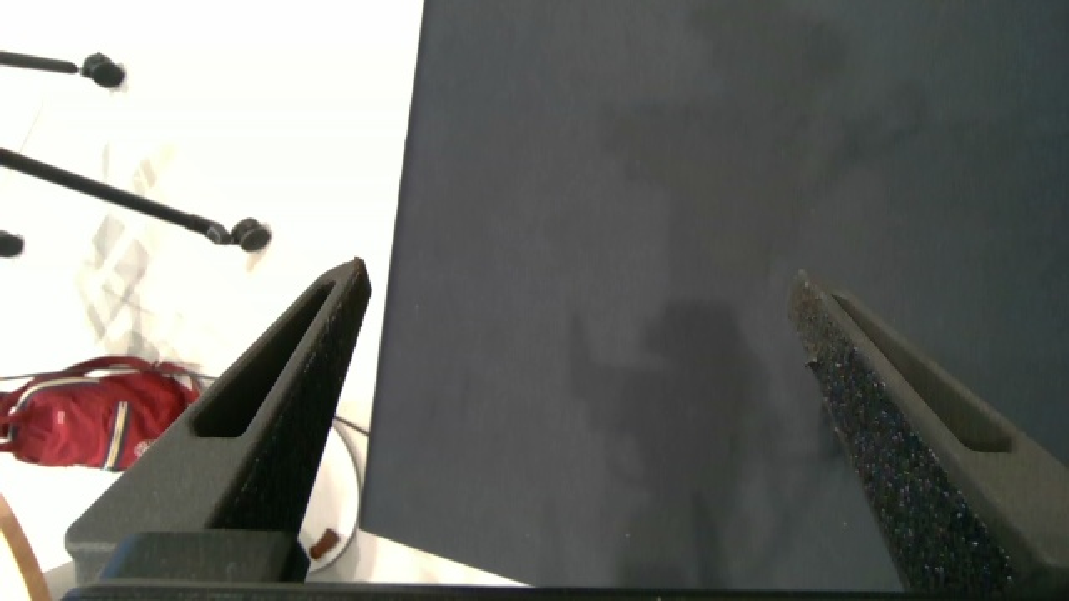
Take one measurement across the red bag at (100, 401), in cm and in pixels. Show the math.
Actual size ≈ 30.3 cm
Edges: (100, 358), (100, 468)
Size in pixels = 468 - 358 = 110 px
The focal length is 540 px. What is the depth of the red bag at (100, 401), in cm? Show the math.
Depth = focal length * actual size / size in pixels = 540 * 30.3 / 110 = 148.7 cm
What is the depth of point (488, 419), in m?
0.423
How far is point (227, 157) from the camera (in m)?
1.446
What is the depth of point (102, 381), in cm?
147.1
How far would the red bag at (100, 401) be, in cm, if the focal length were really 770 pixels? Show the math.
Depth = focal length * actual size / size in pixels = 770 * 30.3 / 110 = 212.1 cm
